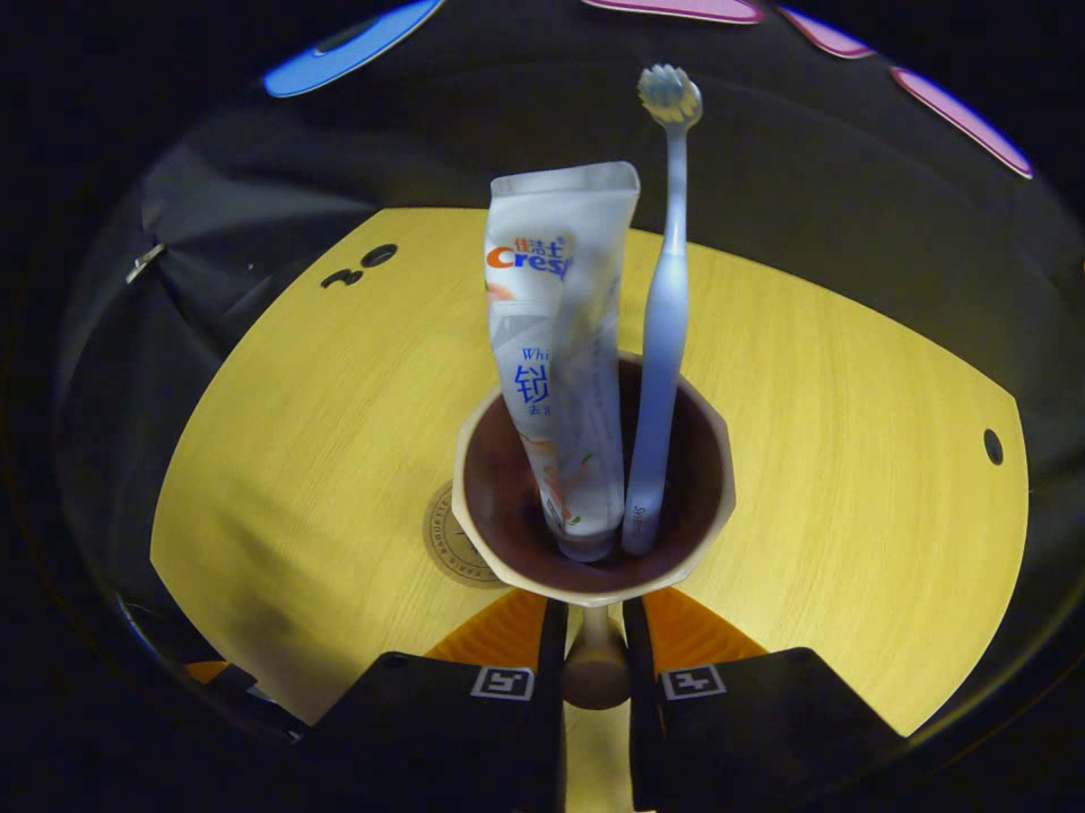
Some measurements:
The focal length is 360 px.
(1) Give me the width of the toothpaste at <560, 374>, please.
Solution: Maybe 3.1 cm.
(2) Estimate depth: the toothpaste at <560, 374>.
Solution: The toothpaste at <560, 374> sits about 8.4 cm away.
